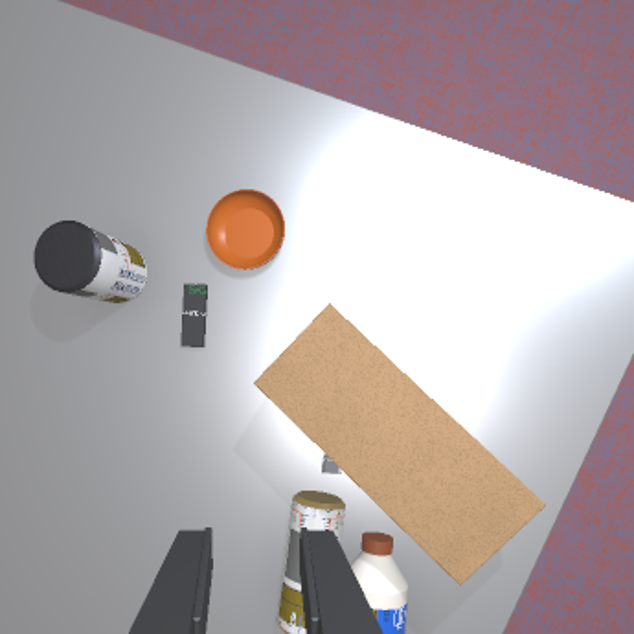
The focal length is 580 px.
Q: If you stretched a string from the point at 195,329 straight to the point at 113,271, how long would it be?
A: 112 millimetres
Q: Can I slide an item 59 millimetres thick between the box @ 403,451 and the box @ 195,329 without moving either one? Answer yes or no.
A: yes
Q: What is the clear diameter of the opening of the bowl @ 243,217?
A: 80 millimetres
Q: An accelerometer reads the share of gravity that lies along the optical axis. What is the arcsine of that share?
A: 85 deg
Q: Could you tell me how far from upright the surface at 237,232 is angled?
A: 90 deg
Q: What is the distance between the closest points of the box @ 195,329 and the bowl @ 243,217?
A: 31 millimetres
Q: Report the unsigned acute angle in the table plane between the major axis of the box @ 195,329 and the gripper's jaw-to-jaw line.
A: 87 deg
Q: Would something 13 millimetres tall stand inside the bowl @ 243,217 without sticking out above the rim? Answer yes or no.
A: yes
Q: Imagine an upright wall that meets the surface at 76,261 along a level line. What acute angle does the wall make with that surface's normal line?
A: 0 deg
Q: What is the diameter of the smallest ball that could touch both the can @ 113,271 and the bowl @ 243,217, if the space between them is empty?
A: 77 millimetres
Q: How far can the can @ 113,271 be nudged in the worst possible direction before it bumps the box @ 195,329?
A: 44 millimetres
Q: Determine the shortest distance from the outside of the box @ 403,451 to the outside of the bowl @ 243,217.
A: 87 millimetres
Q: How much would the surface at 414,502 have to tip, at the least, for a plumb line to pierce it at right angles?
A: 0 deg
